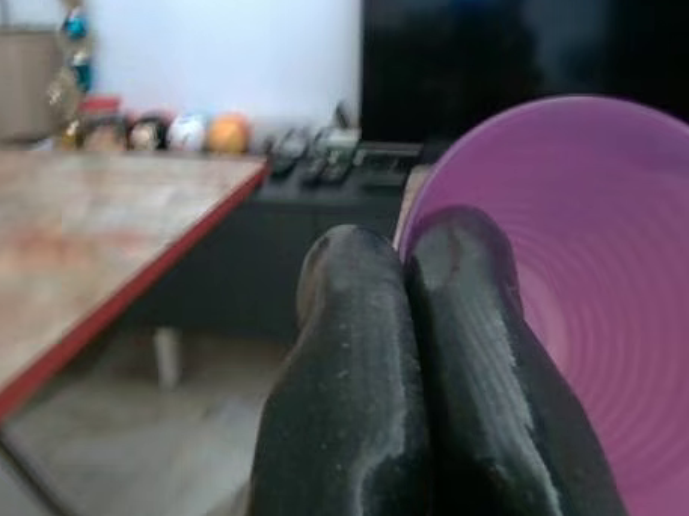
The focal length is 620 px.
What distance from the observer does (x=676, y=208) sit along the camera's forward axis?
0.123m

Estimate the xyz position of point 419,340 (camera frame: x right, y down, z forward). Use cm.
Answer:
(0.9, 1.0, 7.5)

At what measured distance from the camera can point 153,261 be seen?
576 mm

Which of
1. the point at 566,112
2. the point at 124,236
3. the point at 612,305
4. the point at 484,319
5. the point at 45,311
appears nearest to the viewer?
the point at 484,319

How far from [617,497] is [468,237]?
4.0cm

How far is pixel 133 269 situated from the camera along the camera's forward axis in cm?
55.8

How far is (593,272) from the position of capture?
0.145 m

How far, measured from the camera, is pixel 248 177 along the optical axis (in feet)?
2.868

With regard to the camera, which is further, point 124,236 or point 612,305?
point 124,236

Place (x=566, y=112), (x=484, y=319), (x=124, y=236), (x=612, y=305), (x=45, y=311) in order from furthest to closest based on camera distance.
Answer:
1. (x=124, y=236)
2. (x=45, y=311)
3. (x=612, y=305)
4. (x=566, y=112)
5. (x=484, y=319)

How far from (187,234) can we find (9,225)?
0.200 metres

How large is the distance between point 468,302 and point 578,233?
8.0 centimetres

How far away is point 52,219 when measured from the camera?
68.8 cm

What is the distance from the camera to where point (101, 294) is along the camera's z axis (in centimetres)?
50.7

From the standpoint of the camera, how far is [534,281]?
154mm

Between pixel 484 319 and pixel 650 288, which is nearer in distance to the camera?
pixel 484 319

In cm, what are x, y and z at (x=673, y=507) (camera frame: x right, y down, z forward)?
(5.7, 4.3, 10.7)

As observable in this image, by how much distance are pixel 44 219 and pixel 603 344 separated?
2.219ft

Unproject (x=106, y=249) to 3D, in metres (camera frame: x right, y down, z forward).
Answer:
(-0.234, -0.008, 0.604)

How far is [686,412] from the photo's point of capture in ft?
0.399

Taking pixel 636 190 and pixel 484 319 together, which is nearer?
pixel 484 319

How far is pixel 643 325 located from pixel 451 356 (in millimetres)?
90

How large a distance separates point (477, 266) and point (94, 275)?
52.1cm
